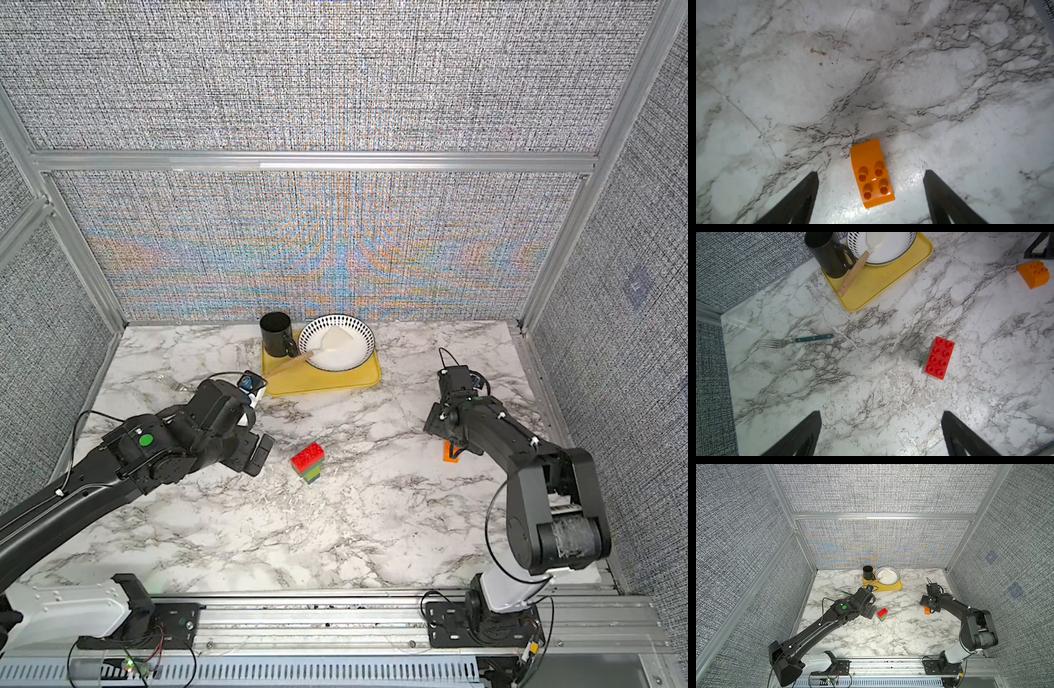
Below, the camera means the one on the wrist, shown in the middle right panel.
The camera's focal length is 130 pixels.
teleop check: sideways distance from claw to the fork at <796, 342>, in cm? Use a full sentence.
Centering the tool tip on the fork at <796, 342> calls for a sideways translation of 23.7cm left.
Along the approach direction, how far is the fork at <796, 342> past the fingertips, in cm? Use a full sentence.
The approach depth from the fingertips to the fork at <796, 342> is about 26.4cm.
